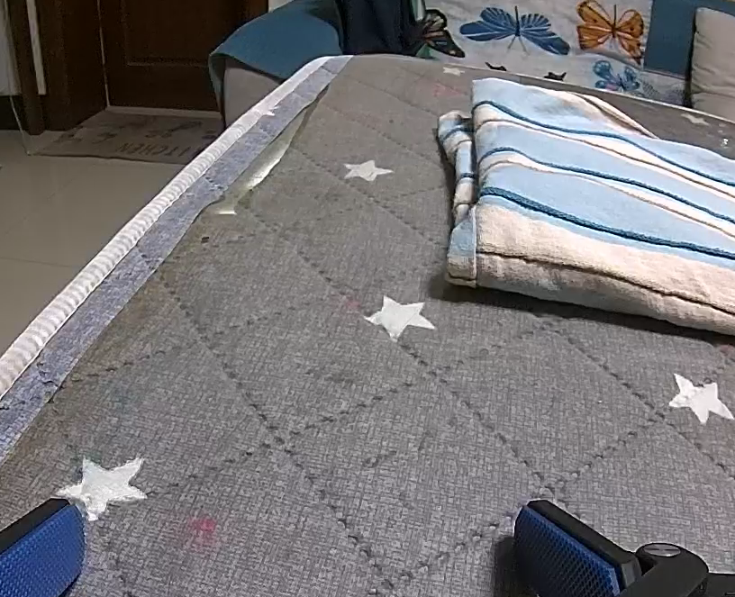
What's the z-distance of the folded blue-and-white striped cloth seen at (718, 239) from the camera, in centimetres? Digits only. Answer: 25.8
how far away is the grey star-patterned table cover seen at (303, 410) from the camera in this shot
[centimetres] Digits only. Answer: 19.2
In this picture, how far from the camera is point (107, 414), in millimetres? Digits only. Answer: 185
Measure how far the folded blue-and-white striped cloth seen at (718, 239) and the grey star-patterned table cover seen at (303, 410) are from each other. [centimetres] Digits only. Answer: 18.7
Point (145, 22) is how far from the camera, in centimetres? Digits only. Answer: 226.4
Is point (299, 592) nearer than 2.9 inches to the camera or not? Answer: no
